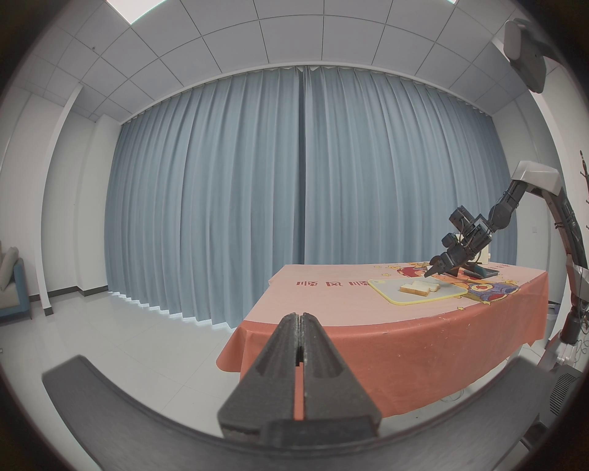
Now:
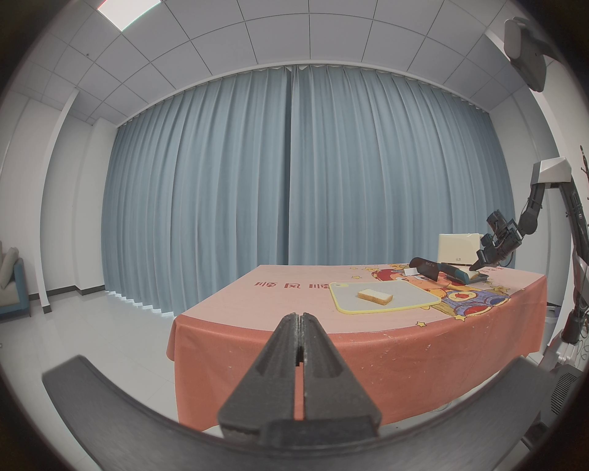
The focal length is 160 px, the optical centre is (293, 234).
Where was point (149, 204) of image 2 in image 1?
[157, 202]
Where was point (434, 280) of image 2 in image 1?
[454, 275]
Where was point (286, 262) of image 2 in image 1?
[303, 262]
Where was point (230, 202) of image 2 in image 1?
[244, 202]
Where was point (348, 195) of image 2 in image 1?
[362, 196]
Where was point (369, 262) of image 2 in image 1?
[386, 261]
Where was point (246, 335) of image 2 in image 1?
[330, 333]
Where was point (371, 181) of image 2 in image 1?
[383, 183]
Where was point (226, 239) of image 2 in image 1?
[239, 239]
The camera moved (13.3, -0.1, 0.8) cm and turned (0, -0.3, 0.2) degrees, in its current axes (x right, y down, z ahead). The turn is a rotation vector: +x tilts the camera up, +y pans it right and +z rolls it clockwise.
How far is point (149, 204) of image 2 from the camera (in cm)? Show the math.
Match in image 1: (157, 202)
Lens distortion: too large to triangulate
Depth ≈ 140.9 cm
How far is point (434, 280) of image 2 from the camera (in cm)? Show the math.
Match in image 1: (454, 275)
Lens distortion: too large to triangulate
Depth ≈ 41.8 cm
